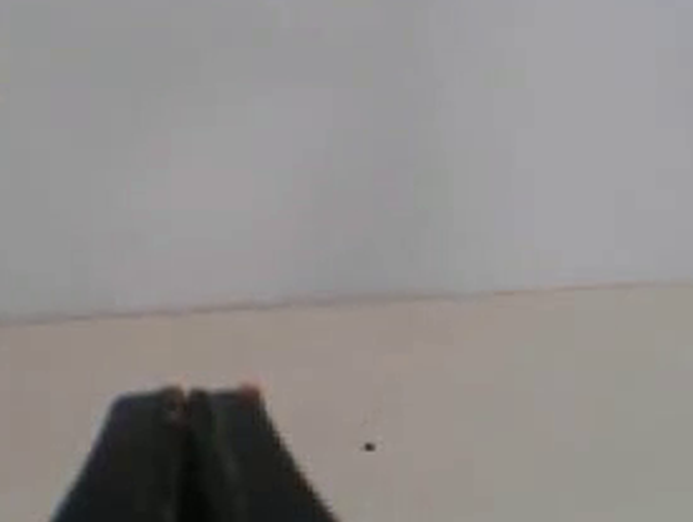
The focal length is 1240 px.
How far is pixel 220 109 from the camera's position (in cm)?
59.0

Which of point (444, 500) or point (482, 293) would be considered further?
point (482, 293)

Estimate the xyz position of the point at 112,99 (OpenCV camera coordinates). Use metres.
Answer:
(-0.108, -0.074, 0.563)

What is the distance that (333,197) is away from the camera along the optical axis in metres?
0.647

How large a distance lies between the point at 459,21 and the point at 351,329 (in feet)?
0.571

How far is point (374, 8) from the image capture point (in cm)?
59.1

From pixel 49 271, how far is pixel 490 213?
0.244 m

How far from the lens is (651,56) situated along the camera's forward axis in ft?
2.212

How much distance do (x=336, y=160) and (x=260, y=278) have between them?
0.252 feet

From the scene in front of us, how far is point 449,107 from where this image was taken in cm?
64.3

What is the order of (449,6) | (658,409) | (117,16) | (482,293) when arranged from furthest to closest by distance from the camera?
(482,293)
(658,409)
(449,6)
(117,16)

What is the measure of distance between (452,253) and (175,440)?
0.603 meters

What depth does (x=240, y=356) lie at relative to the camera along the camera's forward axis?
24.91 inches

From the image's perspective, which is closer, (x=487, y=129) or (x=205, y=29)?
(x=205, y=29)

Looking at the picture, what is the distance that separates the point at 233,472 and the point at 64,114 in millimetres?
483

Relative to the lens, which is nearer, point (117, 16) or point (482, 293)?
point (117, 16)

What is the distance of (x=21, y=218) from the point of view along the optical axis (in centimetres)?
58.1

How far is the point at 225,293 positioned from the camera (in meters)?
0.655

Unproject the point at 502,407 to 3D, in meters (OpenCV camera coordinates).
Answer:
(0.075, 0.071, 0.640)

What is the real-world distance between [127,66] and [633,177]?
1.010 ft

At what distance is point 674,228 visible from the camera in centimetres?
75.6

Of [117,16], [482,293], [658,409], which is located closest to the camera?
[117,16]

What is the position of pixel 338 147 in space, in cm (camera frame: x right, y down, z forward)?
(-0.4, -5.7, 63.0)
